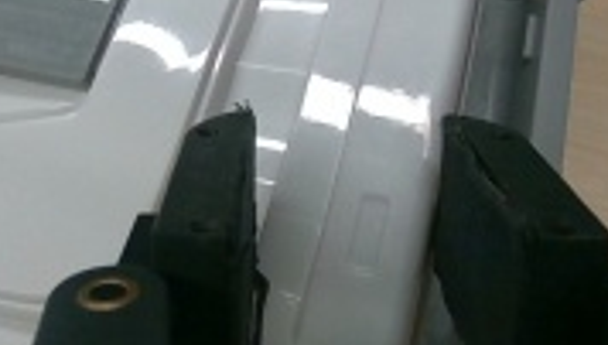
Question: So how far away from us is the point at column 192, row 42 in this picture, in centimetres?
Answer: about 17.3 cm

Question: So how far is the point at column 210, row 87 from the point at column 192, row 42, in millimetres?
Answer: about 14 mm

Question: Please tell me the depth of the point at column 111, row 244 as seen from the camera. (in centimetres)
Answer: about 15.4 cm

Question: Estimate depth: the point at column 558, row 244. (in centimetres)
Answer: about 7.4 cm

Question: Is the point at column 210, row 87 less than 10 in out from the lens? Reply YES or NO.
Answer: YES

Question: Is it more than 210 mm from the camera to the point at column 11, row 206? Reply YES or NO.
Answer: NO

